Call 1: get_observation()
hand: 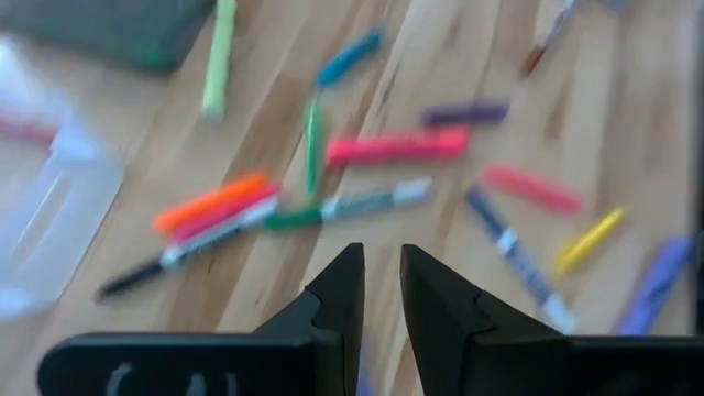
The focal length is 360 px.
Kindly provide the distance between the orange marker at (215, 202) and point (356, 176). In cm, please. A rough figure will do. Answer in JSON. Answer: {"value_cm": 11}
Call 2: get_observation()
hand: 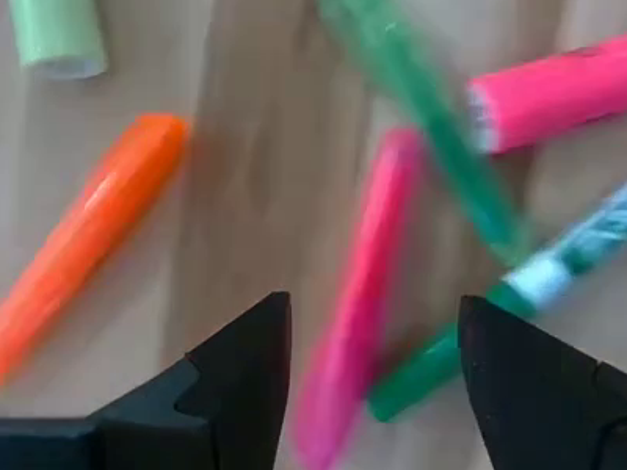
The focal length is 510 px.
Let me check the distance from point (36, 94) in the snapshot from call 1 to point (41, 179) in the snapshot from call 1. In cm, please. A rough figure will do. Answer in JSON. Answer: {"value_cm": 8}
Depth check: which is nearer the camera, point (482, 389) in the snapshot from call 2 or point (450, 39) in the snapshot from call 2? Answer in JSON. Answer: {"value": "point (482, 389) in the snapshot from call 2"}
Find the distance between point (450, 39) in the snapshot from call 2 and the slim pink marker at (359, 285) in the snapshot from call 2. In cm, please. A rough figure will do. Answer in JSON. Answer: {"value_cm": 7}
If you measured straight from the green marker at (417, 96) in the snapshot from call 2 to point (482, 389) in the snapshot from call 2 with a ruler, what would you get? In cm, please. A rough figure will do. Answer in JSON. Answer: {"value_cm": 7}
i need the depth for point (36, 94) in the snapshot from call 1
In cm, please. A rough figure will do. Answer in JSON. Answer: {"value_cm": 28}
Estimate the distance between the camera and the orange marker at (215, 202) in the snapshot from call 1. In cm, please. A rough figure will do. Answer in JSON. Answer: {"value_cm": 27}
